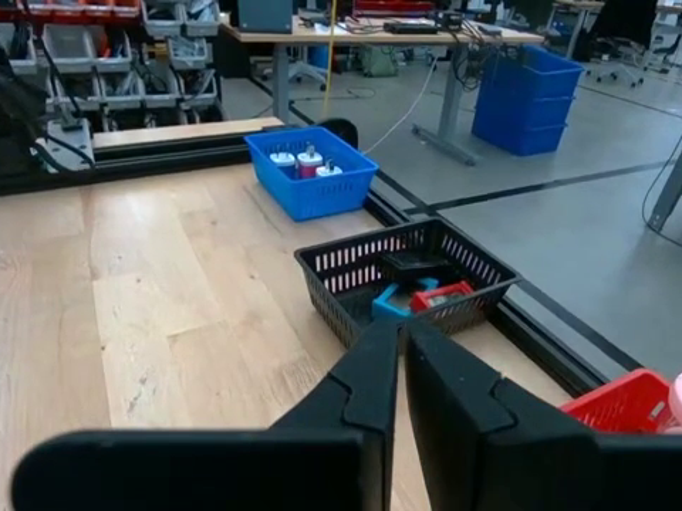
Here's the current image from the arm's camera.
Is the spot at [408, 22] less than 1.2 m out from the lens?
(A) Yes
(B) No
(B) No
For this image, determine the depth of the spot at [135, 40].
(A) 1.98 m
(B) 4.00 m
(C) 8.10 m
(A) 1.98 m
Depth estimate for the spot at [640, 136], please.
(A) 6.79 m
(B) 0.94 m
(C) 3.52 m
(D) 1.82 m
(C) 3.52 m
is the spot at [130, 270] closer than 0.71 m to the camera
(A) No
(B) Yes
(B) Yes
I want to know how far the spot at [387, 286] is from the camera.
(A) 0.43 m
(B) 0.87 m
(A) 0.43 m
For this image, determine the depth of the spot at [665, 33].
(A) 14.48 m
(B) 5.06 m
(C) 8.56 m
(B) 5.06 m
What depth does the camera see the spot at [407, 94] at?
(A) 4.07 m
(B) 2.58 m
(A) 4.07 m
